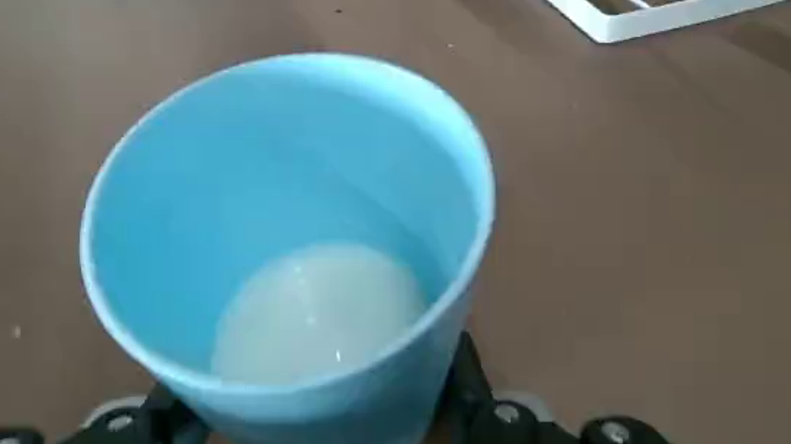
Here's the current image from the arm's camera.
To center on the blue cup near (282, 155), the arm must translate left.
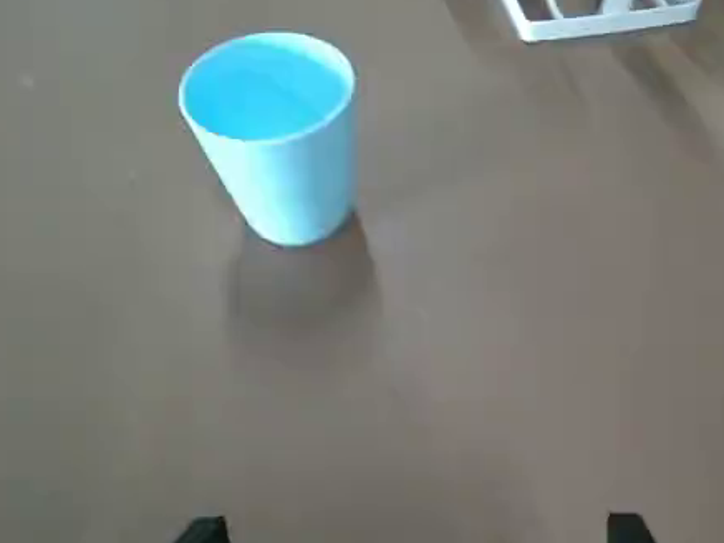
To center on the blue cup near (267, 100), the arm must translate left.
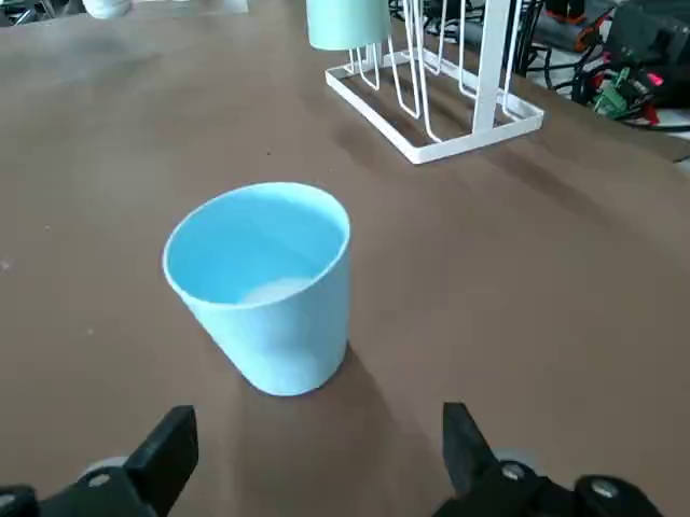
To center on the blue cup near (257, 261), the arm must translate left.
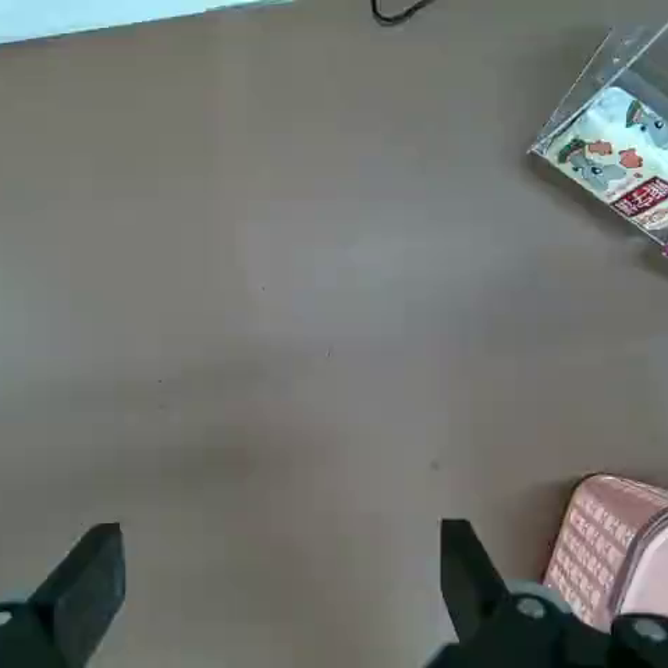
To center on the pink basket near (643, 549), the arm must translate right.
